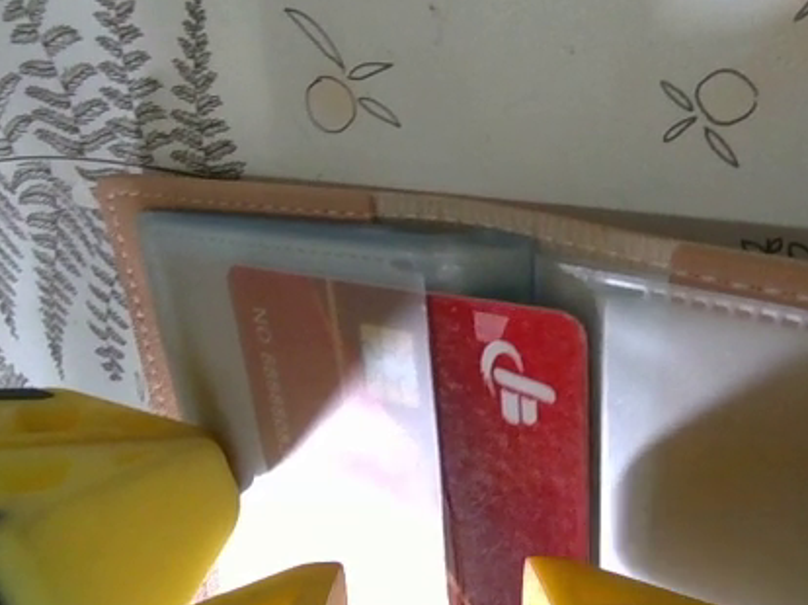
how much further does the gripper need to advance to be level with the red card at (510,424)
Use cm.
0.7 cm.

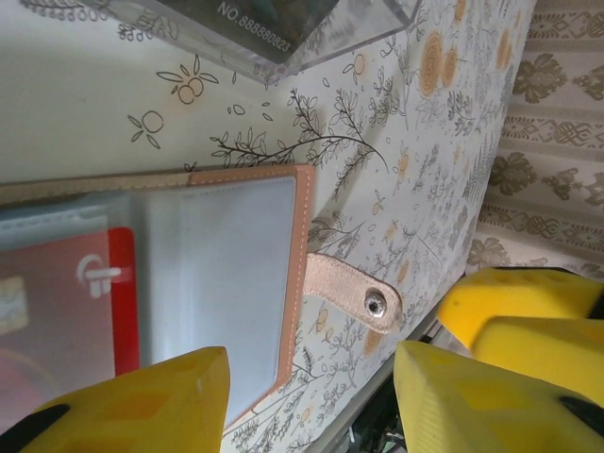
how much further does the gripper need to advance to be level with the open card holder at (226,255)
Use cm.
2.9 cm.

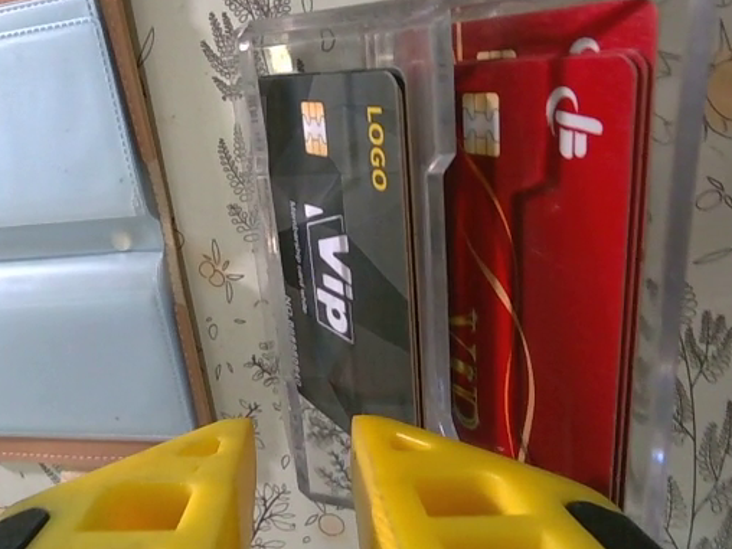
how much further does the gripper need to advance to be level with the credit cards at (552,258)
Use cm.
1.2 cm.

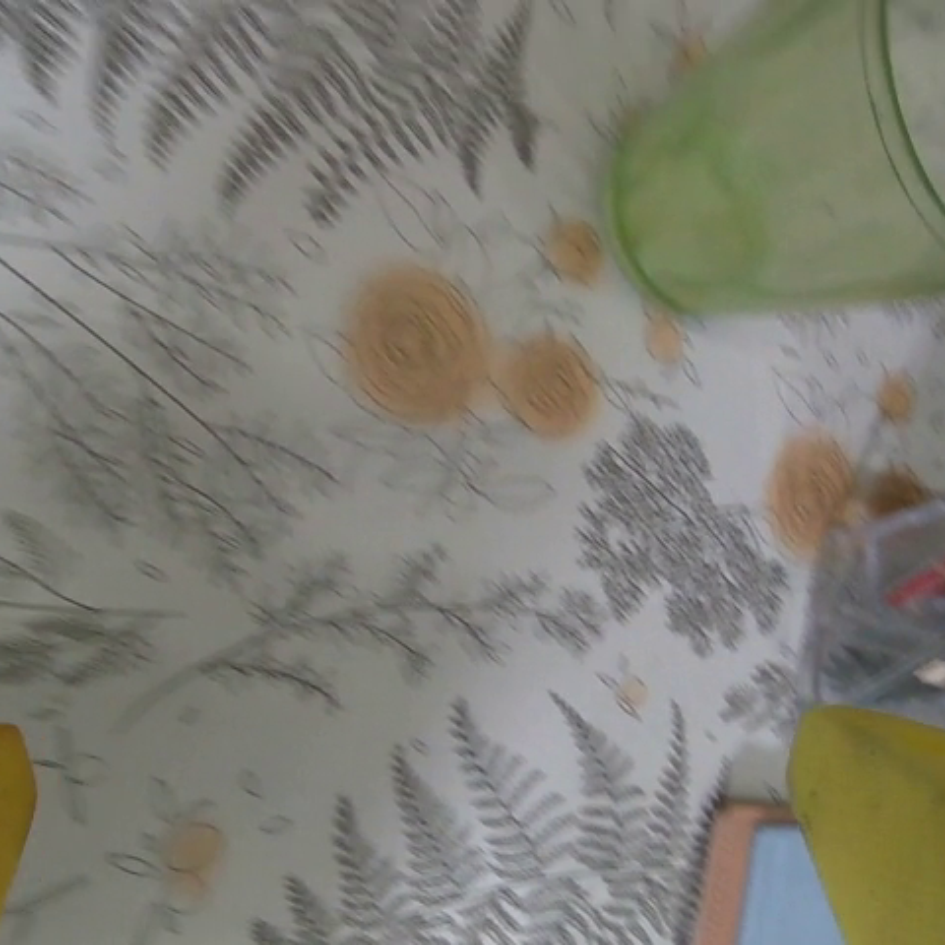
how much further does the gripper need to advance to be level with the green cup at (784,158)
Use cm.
9.9 cm.

